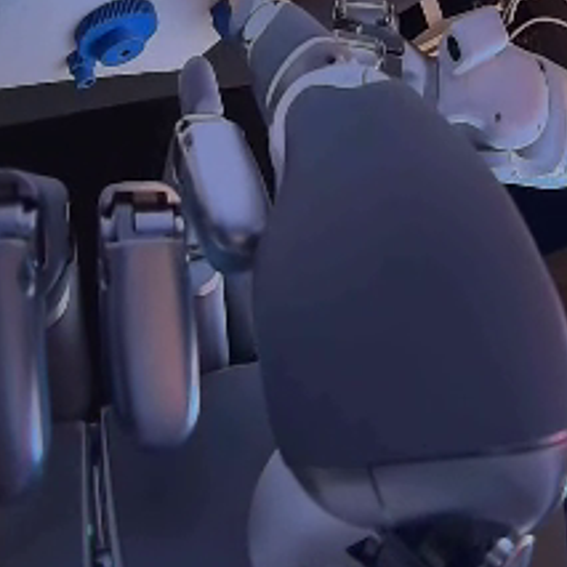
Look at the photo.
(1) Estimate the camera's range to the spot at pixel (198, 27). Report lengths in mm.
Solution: Around 285 mm.
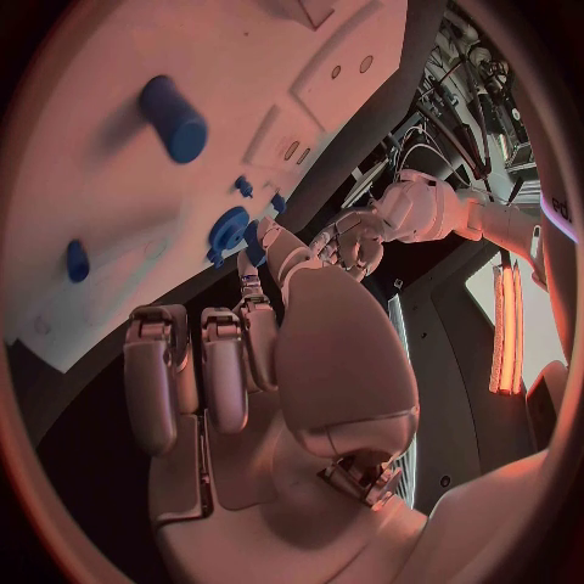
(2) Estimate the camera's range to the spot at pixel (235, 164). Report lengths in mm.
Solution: Around 130 mm.
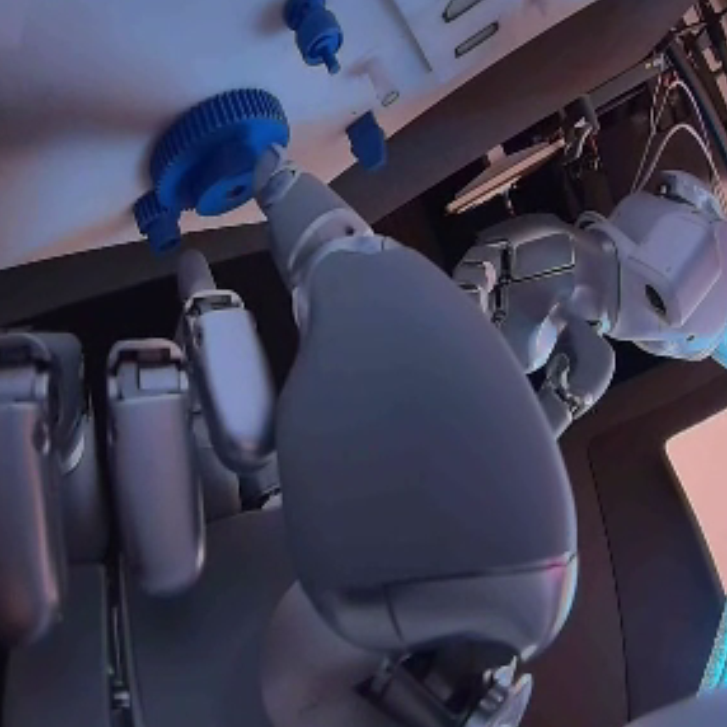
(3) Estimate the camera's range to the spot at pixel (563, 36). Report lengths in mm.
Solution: Around 194 mm.
